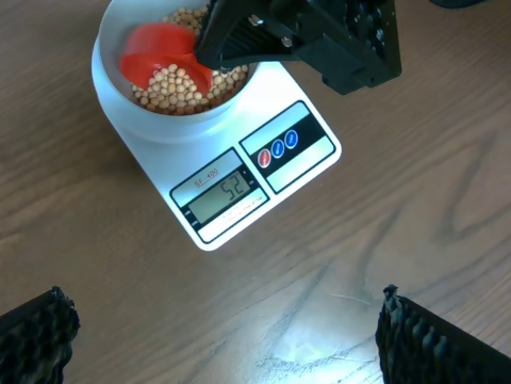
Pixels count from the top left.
1. vertical distance from gripper axis to the bowl at pixel <115, 85> (tool frame) (cm)?
3.3 centimeters up
2. How far do I need to slide sideways to line up with the scale at pixel <243, 176> (cm)?
1.2 centimeters to the right
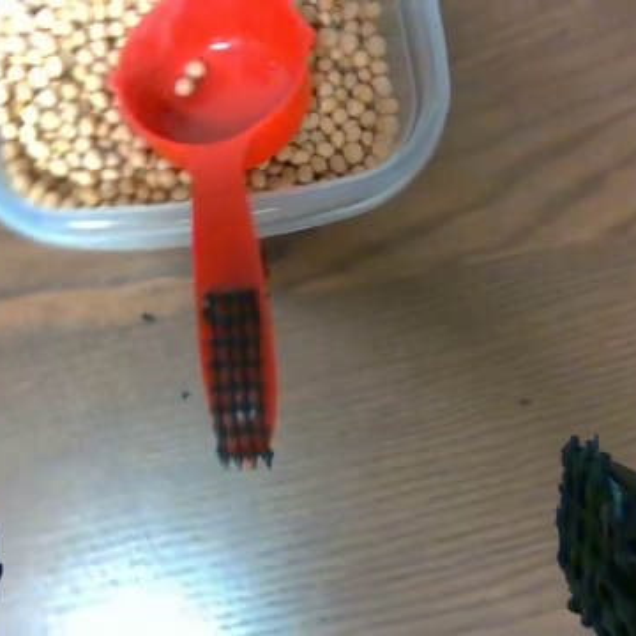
3. vertical distance from gripper axis to the red scoop at pixel <216, 89> (tool frame) (cm)?
5.9 centimeters up
4. How far do I need to slide sideways to line up with the red scoop at pixel <216, 89> (cm)?
1.5 centimeters to the left
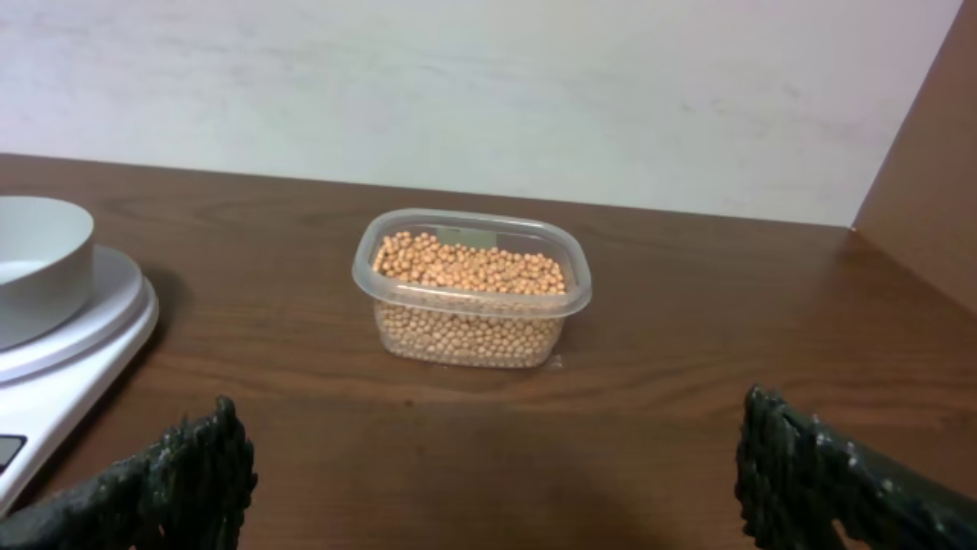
5. How far do I need to slide sideways to line up with the tub at pixel <367, 275> (cm)?
7.4 centimeters to the left
